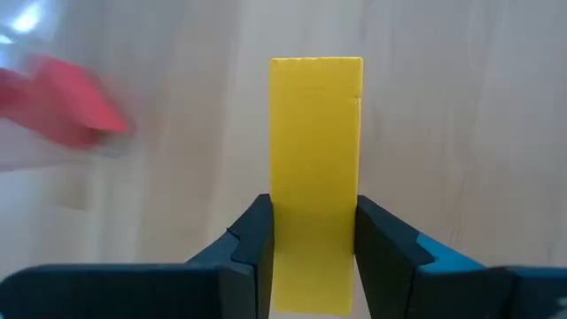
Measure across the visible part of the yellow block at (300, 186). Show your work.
Real size ≈ 2.9 cm
Edge pixels: (270, 186), (356, 186)
Apparent size = 356 - 270 = 86 px
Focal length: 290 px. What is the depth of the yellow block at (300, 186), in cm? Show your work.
Depth = focal length · real size / apparent size = 290 · 2.9 / 86 = 9.8 cm
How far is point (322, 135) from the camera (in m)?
0.094
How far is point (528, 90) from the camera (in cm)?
15.6
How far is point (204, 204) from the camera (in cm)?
19.0
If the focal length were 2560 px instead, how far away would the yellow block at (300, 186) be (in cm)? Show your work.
Depth = focal length · real size / apparent size = 2560 · 2.9 / 86 = 86.3 cm
